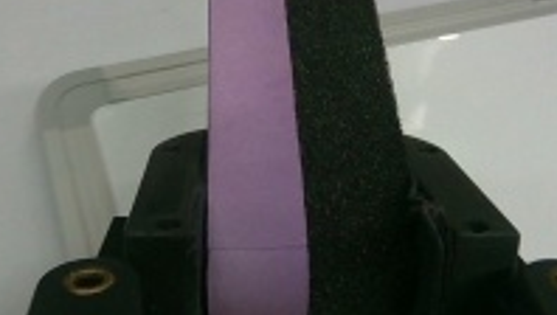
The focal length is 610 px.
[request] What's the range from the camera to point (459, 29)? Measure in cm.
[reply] 25.1 centimetres.
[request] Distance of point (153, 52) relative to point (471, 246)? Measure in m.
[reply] About 0.188 metres.
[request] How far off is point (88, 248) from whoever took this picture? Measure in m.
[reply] Looks like 0.172 metres.
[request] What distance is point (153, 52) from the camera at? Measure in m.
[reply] Roughly 0.238 metres from the viewpoint.
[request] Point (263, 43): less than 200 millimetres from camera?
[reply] yes
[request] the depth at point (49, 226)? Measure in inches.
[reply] Maybe 7.3 inches.
